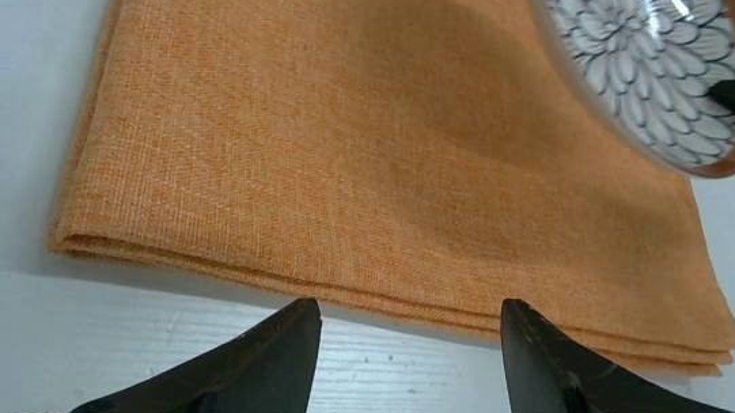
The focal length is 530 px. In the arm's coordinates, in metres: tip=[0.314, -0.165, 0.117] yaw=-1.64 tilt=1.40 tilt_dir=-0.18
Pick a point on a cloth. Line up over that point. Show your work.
Cloth: at (330, 113)
Where the gripper would land: (288, 388)
Error right in the picture ≈ -0.001 m
Error up in the picture ≈ 0.144 m
Picture right, in the arm's axes = (cos(yaw), sin(yaw)) = (cos(-1.64), sin(-1.64)) = (-0.069, -0.998)
Picture up, in the arm's axes = (-sin(yaw), cos(yaw)) = (0.998, -0.069)
Move = error right * picture right + error up * picture up = -0.001 * (-0.069, -0.998) + 0.144 * (0.998, -0.069) = (0.144, -0.009) m
Target = tip + move = (0.314, -0.165) + (0.144, -0.009) = (0.458, -0.174) m
Distance to move = sqrt(0.144^2 + (-0.009)^2) = 0.144 m
Lined up before the move (within 0.02 m)? 0.144 >= 0.02, so no
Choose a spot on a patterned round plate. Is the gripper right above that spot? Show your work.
Patterned round plate: at (635, 18)
Where the gripper would land: (288, 388)
Error right in the picture ≈ 0.147 m
Error up in the picture ≈ 0.218 m
Picture right, in the arm's axes = (cos(yaw), sin(yaw)) = (cos(-1.64), sin(-1.64)) = (-0.069, -0.998)
Picture up, in the arm's axes = (-sin(yaw), cos(yaw)) = (0.998, -0.069)
Move = error right * picture right + error up * picture up = 0.147 * (-0.069, -0.998) + 0.218 * (0.998, -0.069) = (0.207, -0.162) m
Target = tip + move = (0.314, -0.165) + (0.207, -0.162) = (0.521, -0.327) m
Distance to move = sqrt(0.207^2 + (-0.162)^2) = 0.263 m
Lined up (within 0.02 m)? 0.263 >= 0.02, so no
